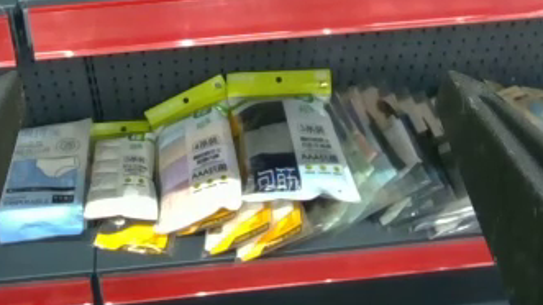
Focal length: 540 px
How far off is the spot at pixel 53,194 from the spot at pixel 256,2 (m)? Return JSON.
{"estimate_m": 0.449}
So how far away from us is the spot at pixel 138,22 in this picture (m)? Return JSON.
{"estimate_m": 0.400}
What's the camera depth reading for the spot at pixel 407,300 (m)? Return JSON.
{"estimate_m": 1.162}
what depth is the spot at pixel 256,2 at
Use m. Return JSON.
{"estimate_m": 0.417}
